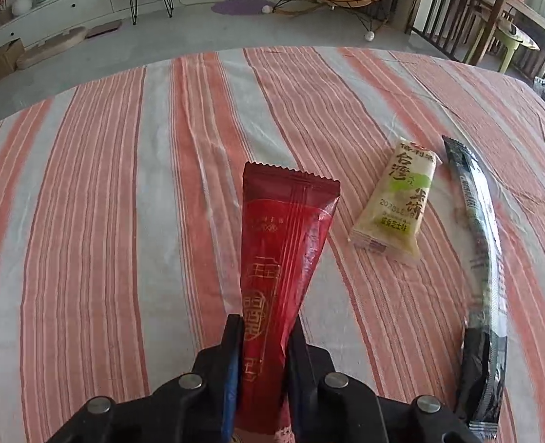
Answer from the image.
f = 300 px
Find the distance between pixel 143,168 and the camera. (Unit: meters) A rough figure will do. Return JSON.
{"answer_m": 0.18}
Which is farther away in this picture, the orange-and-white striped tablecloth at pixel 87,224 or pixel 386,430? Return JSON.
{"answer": "orange-and-white striped tablecloth at pixel 87,224"}
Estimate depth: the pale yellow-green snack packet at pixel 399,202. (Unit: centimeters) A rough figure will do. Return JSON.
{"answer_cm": 17}
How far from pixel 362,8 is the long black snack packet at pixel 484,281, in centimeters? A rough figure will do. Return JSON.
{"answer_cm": 244}
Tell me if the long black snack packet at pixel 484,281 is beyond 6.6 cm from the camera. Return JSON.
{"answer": true}
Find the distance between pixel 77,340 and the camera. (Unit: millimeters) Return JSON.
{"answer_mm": 120}
